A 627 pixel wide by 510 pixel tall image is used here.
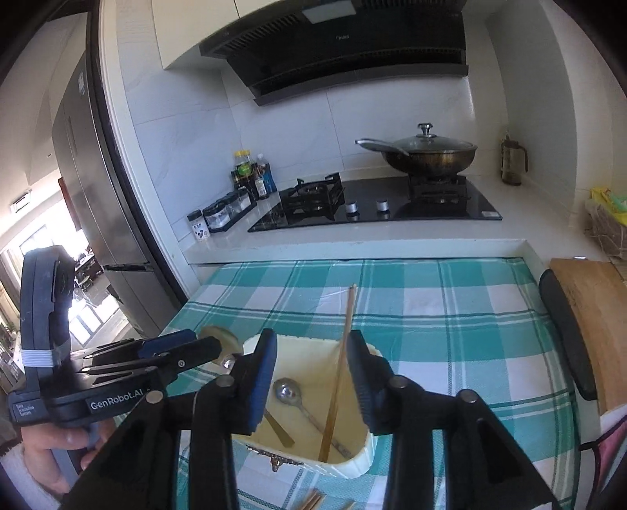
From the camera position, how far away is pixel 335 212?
2.297 ft

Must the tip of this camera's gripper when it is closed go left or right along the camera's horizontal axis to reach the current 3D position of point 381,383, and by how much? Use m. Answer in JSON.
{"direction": "right", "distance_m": 0.026}

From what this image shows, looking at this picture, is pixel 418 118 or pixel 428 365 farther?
pixel 418 118

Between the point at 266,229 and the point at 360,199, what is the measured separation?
1.035ft

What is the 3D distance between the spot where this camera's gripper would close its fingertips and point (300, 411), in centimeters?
23.0

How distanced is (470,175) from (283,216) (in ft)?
2.556

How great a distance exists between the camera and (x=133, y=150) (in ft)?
1.754

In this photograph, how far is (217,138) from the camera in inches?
35.26

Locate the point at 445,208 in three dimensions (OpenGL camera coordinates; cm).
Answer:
(36.6, 16.7, -55.8)

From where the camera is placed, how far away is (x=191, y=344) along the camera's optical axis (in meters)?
0.154

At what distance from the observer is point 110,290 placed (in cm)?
145.6

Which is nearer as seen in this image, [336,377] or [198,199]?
[336,377]

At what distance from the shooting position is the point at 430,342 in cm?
33.5

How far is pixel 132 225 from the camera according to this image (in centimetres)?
69.6

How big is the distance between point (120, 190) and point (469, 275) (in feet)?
3.376

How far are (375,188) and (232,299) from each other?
0.602 meters

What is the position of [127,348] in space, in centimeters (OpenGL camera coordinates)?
(-15.5, -6.6, -15.4)

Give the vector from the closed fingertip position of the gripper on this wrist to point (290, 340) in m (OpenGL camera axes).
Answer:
(-0.022, -0.040, -0.132)

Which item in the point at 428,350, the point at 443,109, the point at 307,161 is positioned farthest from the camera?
the point at 307,161

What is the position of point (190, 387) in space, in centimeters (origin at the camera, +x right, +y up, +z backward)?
(-21.8, -21.2, -36.7)

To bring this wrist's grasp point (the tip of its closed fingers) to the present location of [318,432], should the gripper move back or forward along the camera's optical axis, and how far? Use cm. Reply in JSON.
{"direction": "forward", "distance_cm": 13.5}

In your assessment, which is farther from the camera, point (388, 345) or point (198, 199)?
point (198, 199)

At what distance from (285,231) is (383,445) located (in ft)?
1.906

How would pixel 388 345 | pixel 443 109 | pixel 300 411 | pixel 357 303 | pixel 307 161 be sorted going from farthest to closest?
pixel 307 161 > pixel 443 109 > pixel 357 303 > pixel 388 345 > pixel 300 411

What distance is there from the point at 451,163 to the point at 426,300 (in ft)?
1.294

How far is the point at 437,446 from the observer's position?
203mm

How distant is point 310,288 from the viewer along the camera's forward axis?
1.723ft
